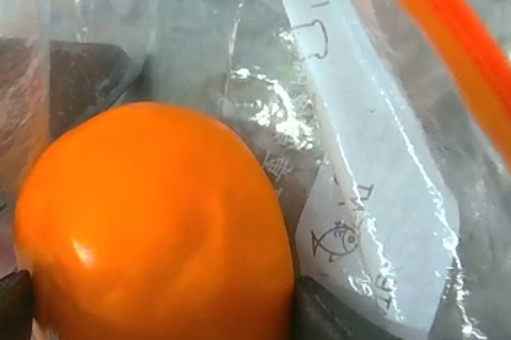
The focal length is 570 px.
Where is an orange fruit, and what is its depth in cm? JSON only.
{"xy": [153, 243], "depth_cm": 12.4}
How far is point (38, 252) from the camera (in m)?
0.135
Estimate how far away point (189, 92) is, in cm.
18.0
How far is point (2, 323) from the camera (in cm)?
12.6
